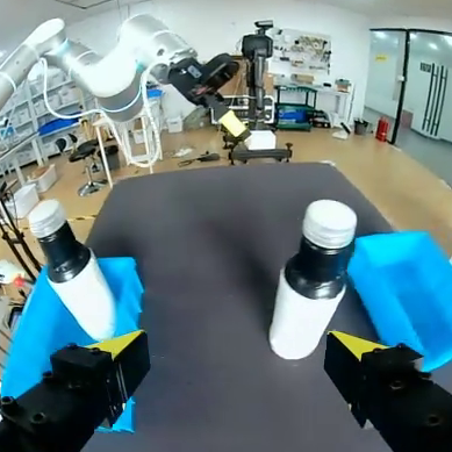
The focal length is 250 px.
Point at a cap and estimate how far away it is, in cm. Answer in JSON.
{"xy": [329, 222], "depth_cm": 16.9}
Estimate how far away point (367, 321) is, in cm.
32.4
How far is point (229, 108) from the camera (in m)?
0.330
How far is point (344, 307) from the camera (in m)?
0.346
